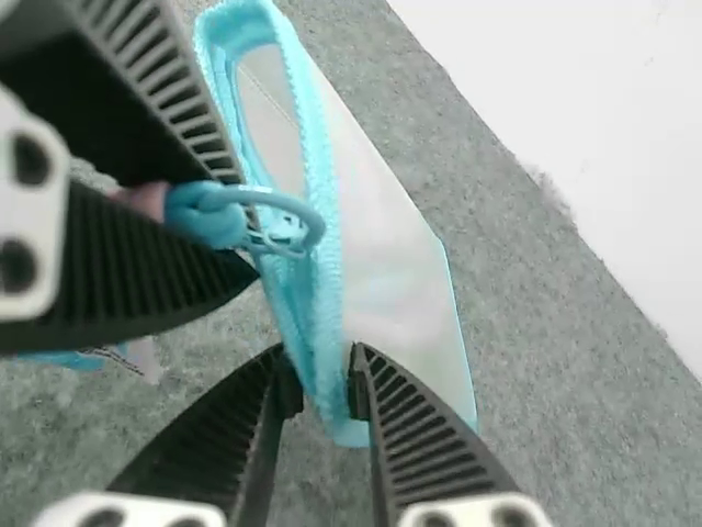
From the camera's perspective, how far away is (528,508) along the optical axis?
76 mm

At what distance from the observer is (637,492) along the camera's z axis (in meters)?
0.301

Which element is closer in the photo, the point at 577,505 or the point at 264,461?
the point at 264,461

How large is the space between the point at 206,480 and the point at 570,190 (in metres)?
0.450

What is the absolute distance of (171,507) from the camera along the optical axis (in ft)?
0.232

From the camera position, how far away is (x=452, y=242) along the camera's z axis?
360mm

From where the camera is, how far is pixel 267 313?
0.841 ft

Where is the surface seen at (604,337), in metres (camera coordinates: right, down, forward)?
(0.180, 0.054, 0.365)

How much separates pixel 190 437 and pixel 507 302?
11.28 inches

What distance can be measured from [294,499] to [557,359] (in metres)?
0.203

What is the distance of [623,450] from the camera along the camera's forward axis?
31.4 cm

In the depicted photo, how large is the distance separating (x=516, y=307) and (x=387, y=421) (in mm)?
267

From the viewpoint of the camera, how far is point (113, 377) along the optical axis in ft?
0.696

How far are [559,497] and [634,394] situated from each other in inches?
4.44

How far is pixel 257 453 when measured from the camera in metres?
0.091

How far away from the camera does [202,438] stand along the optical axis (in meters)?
0.092

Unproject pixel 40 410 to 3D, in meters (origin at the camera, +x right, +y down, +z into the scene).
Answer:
(-0.126, 0.058, 0.195)

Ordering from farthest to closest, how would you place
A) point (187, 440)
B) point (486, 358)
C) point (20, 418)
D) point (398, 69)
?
1. point (398, 69)
2. point (486, 358)
3. point (20, 418)
4. point (187, 440)

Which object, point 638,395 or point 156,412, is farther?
point 638,395

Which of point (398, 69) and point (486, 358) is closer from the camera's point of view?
point (486, 358)

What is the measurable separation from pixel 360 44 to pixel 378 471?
413mm

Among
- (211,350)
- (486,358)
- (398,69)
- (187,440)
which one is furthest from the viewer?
(398,69)

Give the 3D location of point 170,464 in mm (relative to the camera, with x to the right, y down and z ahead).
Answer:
(-32, 34, 84)
